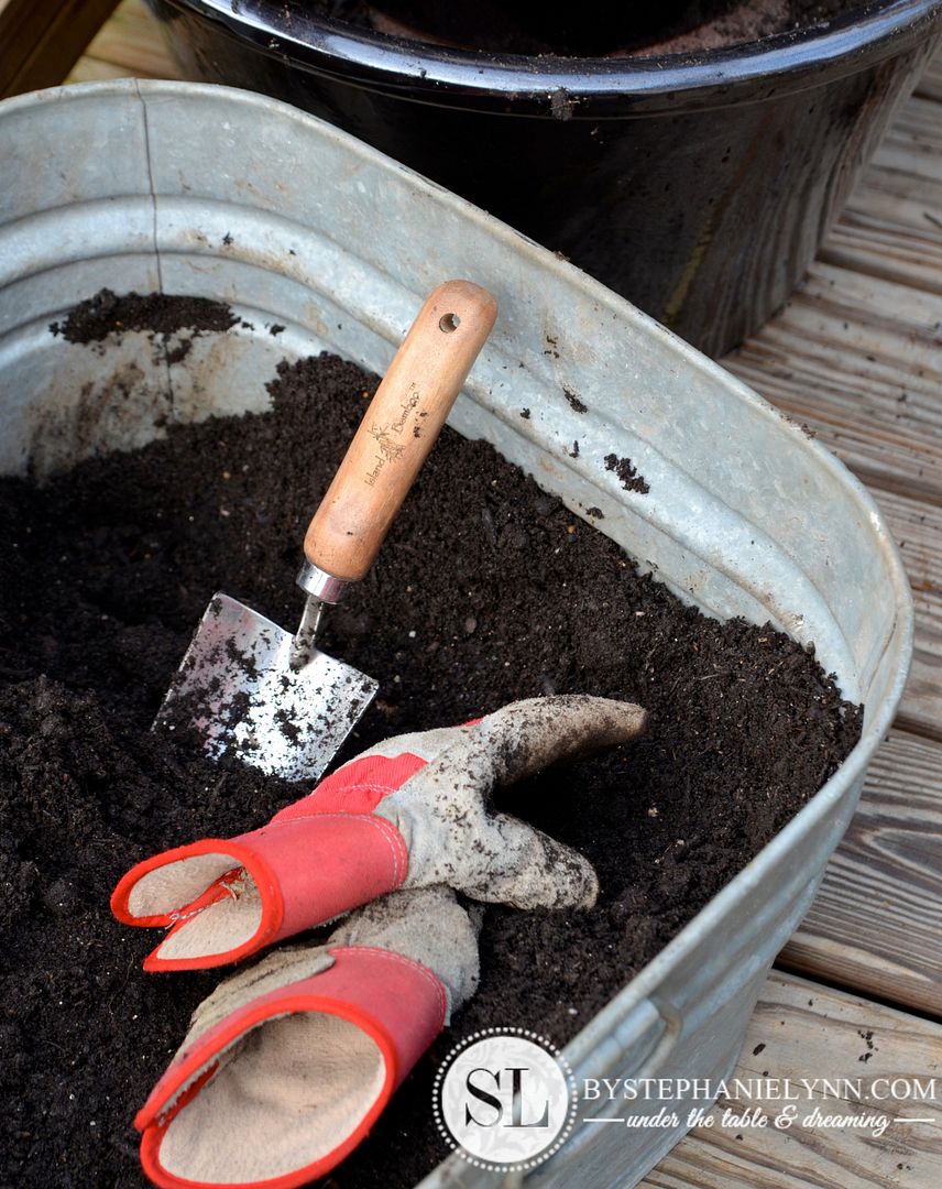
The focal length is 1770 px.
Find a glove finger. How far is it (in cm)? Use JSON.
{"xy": [554, 731], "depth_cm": 67.9}
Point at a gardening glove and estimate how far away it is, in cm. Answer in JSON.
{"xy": [379, 837], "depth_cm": 62.1}
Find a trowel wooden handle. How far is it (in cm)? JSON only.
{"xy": [400, 428], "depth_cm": 68.9}
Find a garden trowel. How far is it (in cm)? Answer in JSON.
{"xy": [340, 548], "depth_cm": 70.3}
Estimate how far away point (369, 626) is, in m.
0.802
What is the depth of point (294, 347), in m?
0.827
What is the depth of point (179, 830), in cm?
70.1
